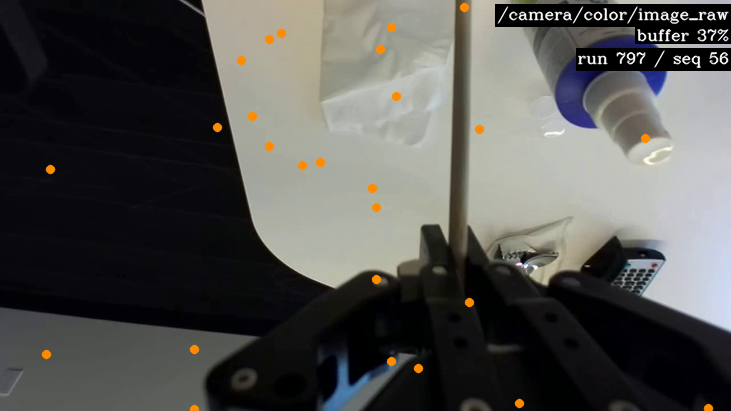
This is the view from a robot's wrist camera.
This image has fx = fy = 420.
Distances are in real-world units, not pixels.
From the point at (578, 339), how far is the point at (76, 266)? around 253 centimeters
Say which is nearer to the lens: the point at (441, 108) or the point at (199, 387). the point at (441, 108)
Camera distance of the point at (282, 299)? around 221 centimeters
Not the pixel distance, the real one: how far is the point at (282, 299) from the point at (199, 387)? around 62 centimeters
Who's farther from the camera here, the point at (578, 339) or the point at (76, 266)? the point at (76, 266)
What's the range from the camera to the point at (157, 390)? around 215 centimeters
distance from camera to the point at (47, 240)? around 195 centimeters
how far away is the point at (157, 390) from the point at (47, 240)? around 91 centimeters
